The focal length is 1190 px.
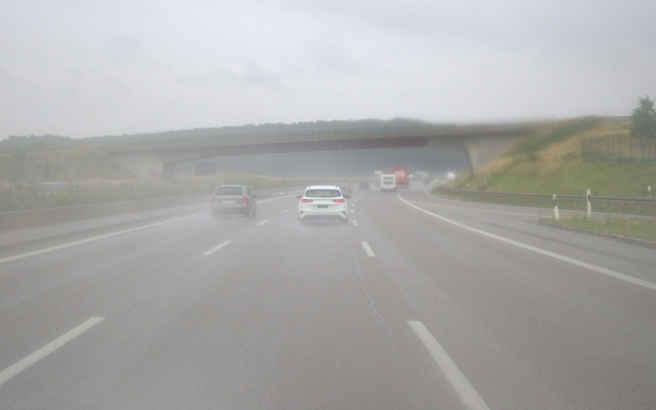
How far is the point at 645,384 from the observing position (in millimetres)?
9305

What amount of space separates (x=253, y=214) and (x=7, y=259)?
974 inches

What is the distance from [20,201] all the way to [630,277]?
16319mm

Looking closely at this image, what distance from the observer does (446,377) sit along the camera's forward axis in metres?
9.34

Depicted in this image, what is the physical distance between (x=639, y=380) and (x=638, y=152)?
54407mm

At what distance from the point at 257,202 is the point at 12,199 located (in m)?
19.0

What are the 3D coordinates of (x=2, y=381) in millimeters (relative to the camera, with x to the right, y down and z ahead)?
(-2476, 1334, 9105)

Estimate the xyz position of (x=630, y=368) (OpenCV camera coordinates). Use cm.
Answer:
(251, 135, 995)

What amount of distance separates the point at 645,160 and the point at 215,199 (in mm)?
25464

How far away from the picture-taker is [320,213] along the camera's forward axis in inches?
1611

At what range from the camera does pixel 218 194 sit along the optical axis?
4756cm

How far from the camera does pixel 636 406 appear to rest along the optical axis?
8284 millimetres

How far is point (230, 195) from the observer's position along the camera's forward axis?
1876 inches

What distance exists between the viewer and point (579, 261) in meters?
23.6

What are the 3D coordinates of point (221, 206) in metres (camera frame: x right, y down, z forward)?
(-4.23, 0.08, 47.70)

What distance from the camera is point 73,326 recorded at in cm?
1267

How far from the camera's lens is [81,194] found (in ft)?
123
